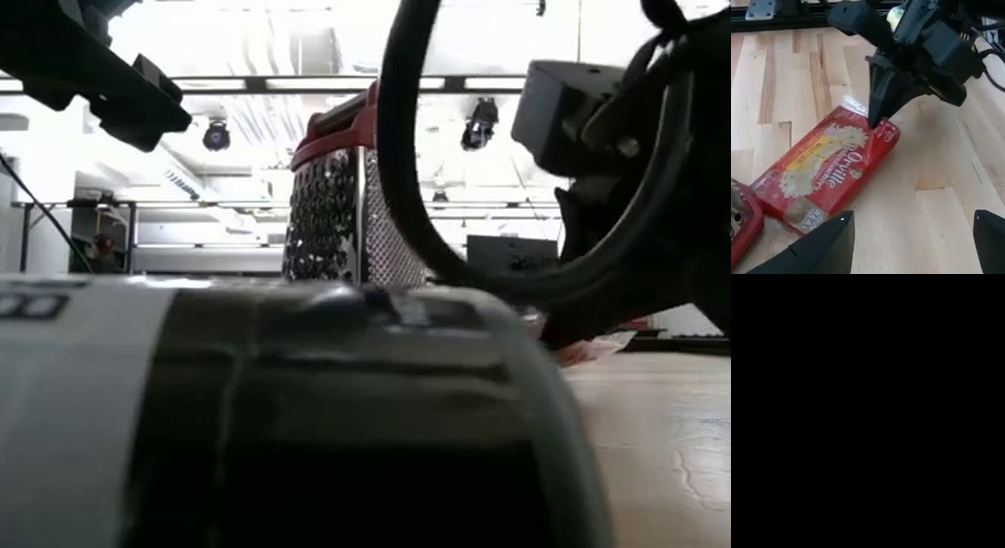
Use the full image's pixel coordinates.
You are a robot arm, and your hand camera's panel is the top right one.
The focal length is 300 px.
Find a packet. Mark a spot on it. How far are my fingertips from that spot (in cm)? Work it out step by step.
Where the fingertips would meet: pixel (916, 221), depth: about 11.0 cm
Packet: pixel (826, 166), depth: about 31.1 cm
Forward = object depth - fingertip depth = 31.1 - 11.0 = 20.1 cm
Right of the fingertips: about -7.5 cm
Down from the fingertips: about -2.1 cm
Distance = sqrt(forward^2 + right^2 + down^2) = sqrt(20.1^2 + (-7.5)^2 + (-2.1)^2) = 21.6 cm
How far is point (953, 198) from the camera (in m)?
0.319
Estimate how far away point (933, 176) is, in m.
0.339
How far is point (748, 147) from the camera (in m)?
0.359
